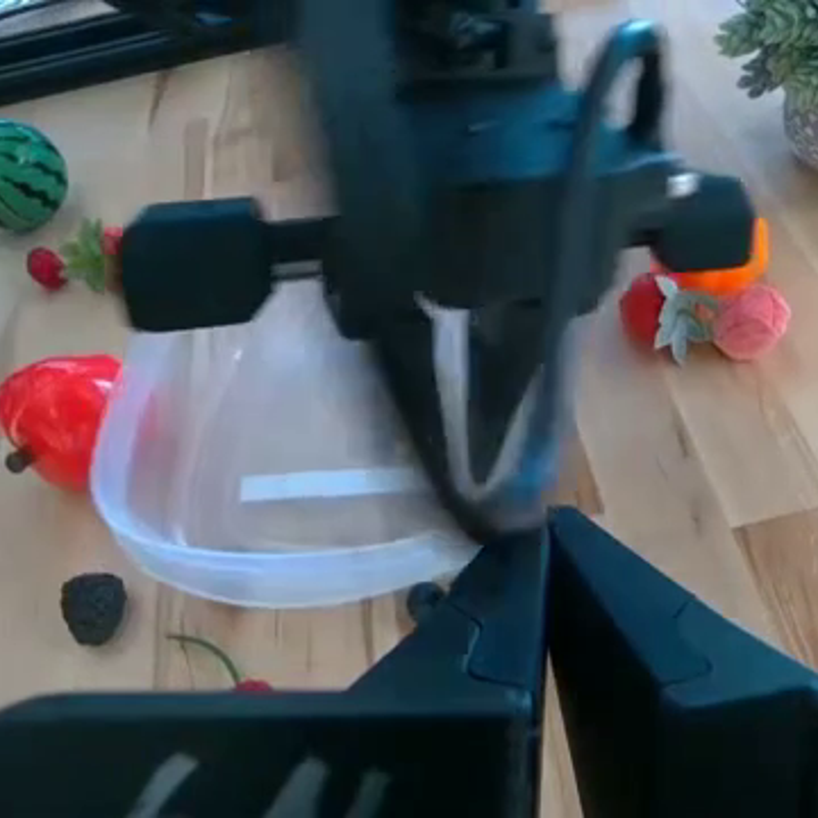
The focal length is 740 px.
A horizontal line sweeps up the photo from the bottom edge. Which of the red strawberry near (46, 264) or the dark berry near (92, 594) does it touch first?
The dark berry
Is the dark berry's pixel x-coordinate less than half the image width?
Yes
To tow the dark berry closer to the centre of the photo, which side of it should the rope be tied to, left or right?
Right
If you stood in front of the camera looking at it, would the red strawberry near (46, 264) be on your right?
Yes
